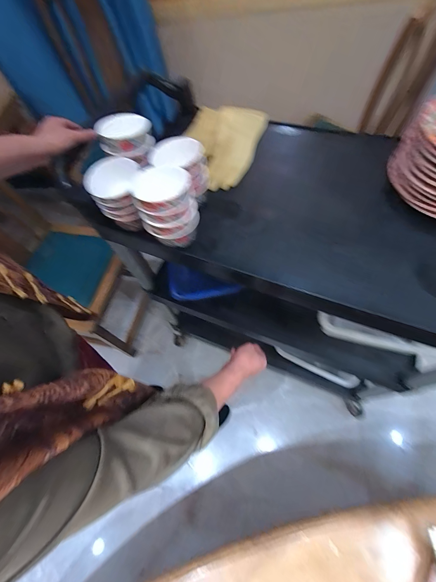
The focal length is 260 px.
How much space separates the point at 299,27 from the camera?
42.56 inches

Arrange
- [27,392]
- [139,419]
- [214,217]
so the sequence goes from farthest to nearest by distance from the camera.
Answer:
[214,217] → [139,419] → [27,392]

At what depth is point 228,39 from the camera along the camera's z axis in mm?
1149

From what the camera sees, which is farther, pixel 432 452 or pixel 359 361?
pixel 432 452

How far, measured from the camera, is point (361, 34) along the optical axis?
0.990m

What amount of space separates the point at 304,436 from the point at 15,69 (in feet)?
6.534

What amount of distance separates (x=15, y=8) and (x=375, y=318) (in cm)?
164.7

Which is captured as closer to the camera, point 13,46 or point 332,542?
point 332,542

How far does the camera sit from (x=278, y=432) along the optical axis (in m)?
1.085

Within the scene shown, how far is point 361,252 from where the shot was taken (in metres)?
0.516

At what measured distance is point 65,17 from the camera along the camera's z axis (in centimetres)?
101.8

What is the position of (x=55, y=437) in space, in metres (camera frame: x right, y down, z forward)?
(-0.134, 0.121, 0.216)

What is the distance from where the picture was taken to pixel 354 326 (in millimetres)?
676

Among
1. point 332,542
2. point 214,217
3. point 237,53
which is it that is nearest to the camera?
point 332,542

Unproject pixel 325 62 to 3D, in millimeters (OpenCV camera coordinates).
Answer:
(463, -982, 1124)

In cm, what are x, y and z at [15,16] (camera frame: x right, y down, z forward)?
(-79.8, -107.9, 102.6)

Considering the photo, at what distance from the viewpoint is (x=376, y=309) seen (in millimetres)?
442

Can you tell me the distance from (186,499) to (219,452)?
0.253 metres

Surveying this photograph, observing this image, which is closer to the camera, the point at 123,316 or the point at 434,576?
the point at 434,576

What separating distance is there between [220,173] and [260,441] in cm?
102.3

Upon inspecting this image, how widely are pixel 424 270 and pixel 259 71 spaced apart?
125.5cm

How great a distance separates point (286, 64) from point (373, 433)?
1639mm

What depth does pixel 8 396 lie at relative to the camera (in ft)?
0.627
